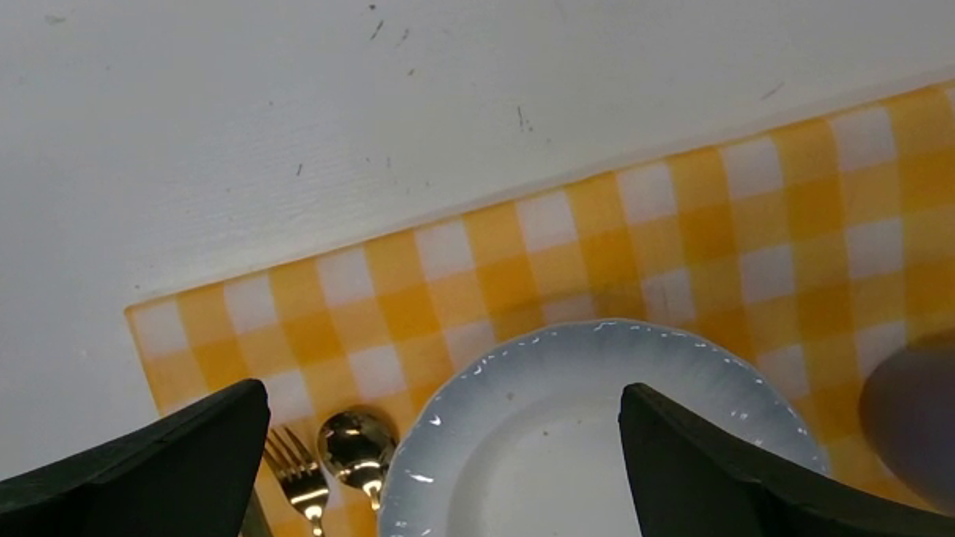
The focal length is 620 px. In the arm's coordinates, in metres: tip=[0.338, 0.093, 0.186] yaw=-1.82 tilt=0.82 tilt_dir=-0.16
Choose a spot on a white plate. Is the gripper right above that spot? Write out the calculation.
White plate: at (577, 526)
Going straight down, the gripper lands at: (485, 337)
Offset right in the picture ≈ 0.046 m
Offset up in the picture ≈ -0.097 m
Picture right, in the arm's axes = (cos(yaw), sin(yaw)) = (cos(-1.82), sin(-1.82)) = (-0.247, -0.969)
Picture up, in the arm's axes = (-sin(yaw), cos(yaw)) = (0.969, -0.247)
Move = offset right · picture right + offset up · picture up = 0.046 · (-0.247, -0.969) + (-0.097) · (0.969, -0.247) = (-0.105, -0.021) m
New position = tip + move = (0.338, 0.093) + (-0.105, -0.021) = (0.233, 0.072) m
Distance to move = √((-0.105)² + (-0.021)²) = 0.107 m
Lined up (within 0.02 m)? 0.107 ≥ 0.02, so no
